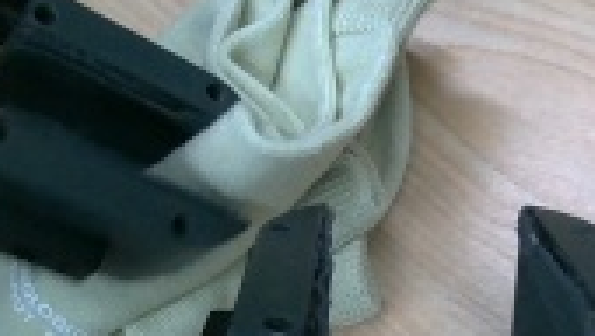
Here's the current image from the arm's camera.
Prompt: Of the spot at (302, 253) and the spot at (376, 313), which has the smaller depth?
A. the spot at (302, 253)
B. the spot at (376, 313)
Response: A

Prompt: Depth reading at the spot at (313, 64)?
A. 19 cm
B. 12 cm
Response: B

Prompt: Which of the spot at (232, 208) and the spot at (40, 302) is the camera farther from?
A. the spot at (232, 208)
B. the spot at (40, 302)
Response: B

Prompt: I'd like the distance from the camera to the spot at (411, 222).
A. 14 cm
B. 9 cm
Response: A

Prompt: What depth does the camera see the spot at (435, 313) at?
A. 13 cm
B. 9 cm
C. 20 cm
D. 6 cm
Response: A

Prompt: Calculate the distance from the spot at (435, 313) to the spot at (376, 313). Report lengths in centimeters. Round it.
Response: 1 cm

